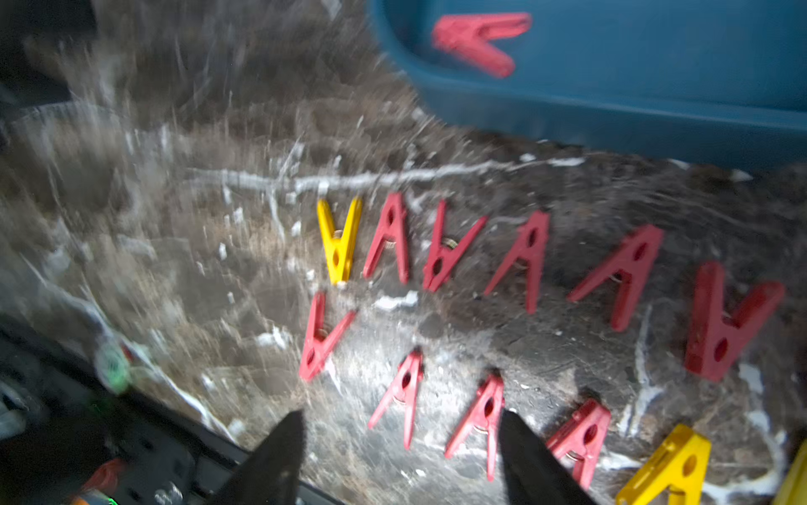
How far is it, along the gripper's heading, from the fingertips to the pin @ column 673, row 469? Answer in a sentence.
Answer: Counting only the direction the gripper points, the pin @ column 673, row 469 is ahead of the jaw tips by 0.02 m.
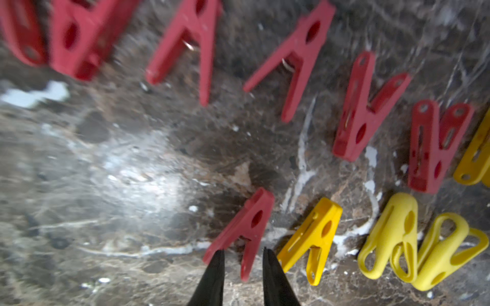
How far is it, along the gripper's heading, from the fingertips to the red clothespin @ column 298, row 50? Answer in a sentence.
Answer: Counting only the direction the gripper points, the red clothespin @ column 298, row 50 is ahead of the jaw tips by 0.04 m.
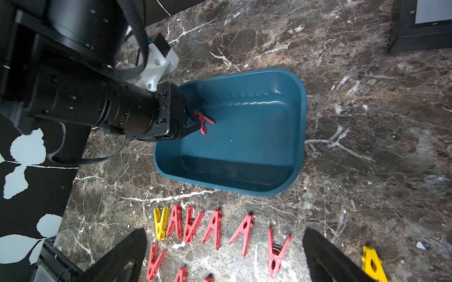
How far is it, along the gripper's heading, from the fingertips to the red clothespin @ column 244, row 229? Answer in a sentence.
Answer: Counting only the direction the gripper points, the red clothespin @ column 244, row 229 is ahead of the jaw tips by 0.10 m.
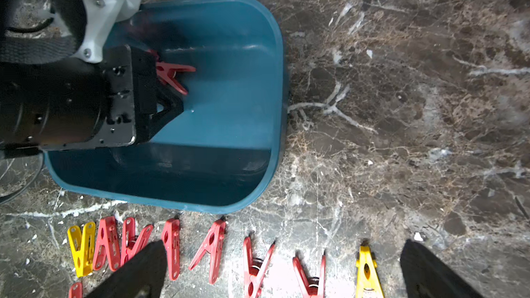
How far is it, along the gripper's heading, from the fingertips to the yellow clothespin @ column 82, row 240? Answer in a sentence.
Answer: Counting only the direction the gripper points, the yellow clothespin @ column 82, row 240 is ahead of the jaw tips by 0.12 m.
